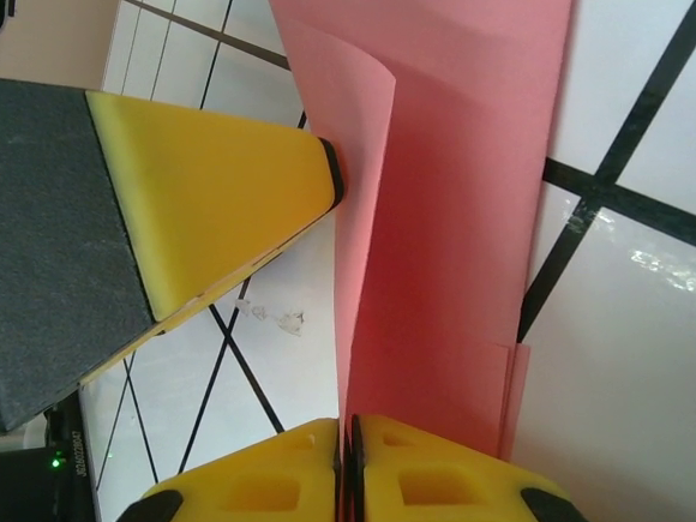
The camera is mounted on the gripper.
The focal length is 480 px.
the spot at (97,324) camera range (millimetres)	74
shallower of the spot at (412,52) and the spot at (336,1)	spot at (412,52)
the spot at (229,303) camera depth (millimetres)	184
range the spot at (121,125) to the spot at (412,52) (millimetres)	70
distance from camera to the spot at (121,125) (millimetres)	69
